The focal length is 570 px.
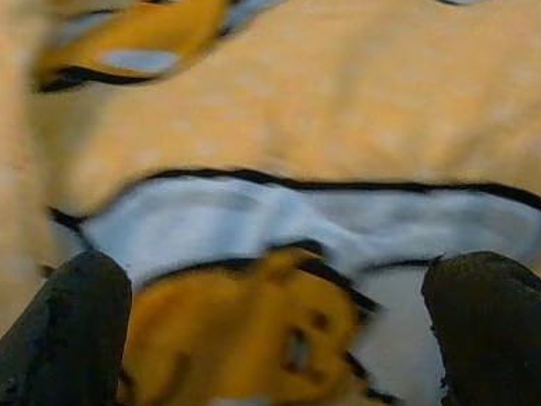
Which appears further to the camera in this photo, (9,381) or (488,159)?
(488,159)

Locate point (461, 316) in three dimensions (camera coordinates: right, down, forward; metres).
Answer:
(0.031, 0.019, 0.094)

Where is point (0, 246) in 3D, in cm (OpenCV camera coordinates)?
(-13.0, 2.1, 26.3)

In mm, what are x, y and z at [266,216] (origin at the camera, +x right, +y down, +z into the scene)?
(-2, 7, 282)

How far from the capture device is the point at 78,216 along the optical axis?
288 mm

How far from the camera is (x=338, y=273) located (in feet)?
0.932

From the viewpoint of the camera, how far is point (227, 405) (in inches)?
12.47

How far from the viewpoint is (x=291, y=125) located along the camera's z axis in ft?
0.983

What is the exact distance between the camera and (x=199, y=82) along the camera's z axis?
0.342 m

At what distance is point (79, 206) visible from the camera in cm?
28.9

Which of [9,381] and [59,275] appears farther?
[59,275]

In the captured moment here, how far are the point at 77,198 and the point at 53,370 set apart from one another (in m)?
0.238

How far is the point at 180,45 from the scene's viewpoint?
0.370m

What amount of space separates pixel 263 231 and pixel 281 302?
38 millimetres

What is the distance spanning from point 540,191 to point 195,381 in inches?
7.95

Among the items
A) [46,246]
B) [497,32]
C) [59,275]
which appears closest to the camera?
[59,275]

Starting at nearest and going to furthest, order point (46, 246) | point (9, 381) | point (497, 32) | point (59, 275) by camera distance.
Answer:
1. point (9, 381)
2. point (59, 275)
3. point (46, 246)
4. point (497, 32)

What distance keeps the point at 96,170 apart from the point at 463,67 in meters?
0.204

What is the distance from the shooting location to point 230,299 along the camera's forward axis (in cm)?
28.5

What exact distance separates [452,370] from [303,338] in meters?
0.204

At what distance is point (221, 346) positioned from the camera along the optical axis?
0.296 m

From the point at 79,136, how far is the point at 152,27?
0.333ft

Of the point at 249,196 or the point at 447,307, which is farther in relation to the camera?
the point at 249,196
